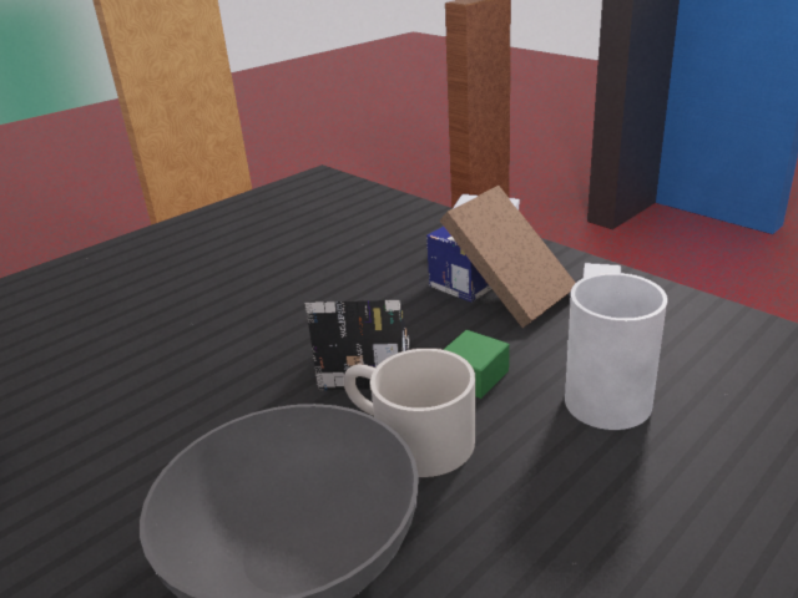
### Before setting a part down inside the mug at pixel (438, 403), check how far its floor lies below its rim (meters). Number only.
0.061

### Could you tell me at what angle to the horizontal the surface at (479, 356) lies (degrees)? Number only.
0

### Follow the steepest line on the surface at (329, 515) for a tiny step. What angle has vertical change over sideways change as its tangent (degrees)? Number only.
8

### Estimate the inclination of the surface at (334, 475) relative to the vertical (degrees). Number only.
46

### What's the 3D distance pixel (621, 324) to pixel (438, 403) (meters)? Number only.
0.179

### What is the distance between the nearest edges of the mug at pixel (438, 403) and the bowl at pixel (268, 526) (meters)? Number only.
0.014

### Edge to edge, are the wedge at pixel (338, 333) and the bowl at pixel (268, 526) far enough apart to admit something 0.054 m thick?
yes

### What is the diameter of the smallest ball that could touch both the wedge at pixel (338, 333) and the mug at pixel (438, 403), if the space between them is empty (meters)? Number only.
0.036

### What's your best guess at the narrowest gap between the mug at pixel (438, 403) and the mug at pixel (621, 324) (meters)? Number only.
0.090

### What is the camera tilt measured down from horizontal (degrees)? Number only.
30

